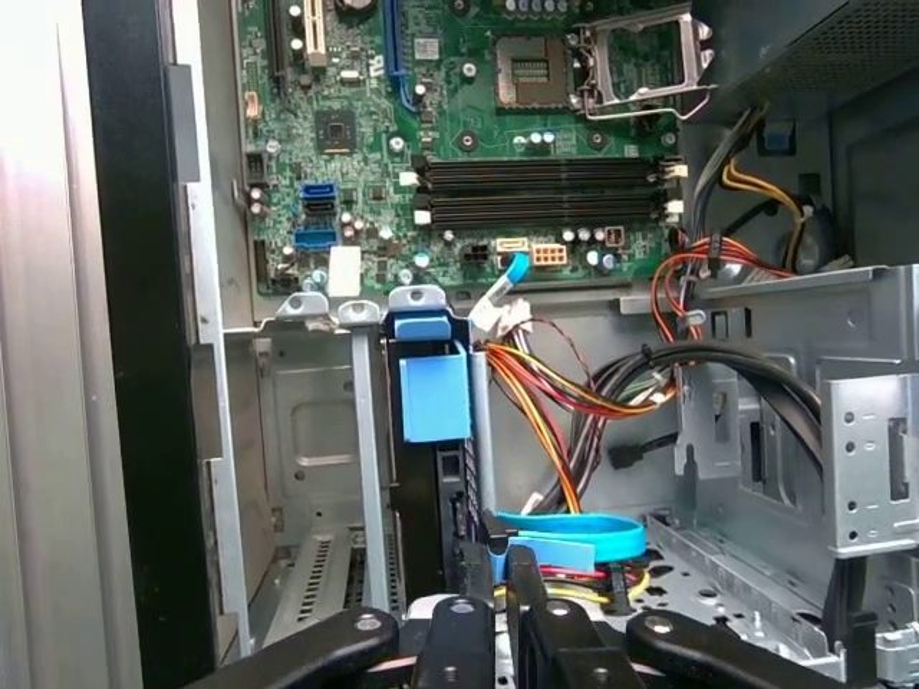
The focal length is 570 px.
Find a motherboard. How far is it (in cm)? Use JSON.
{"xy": [417, 135], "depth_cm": 30.9}
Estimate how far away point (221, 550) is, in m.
0.157
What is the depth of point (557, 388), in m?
0.275
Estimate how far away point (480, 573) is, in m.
0.143
